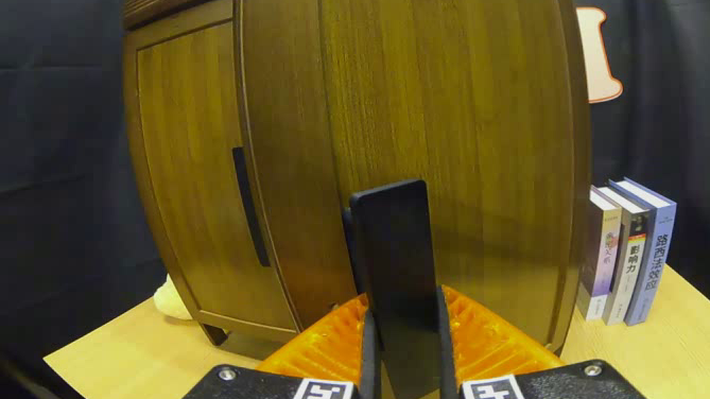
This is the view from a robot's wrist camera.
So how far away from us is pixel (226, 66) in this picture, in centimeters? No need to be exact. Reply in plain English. Its depth is about 32 cm.
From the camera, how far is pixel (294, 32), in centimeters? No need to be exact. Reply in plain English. 13 cm, roughly.
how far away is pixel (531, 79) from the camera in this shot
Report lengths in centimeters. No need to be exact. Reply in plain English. Pixel (531, 79) sits about 22 cm away.
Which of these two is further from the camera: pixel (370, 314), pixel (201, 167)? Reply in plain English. Pixel (201, 167) is further.
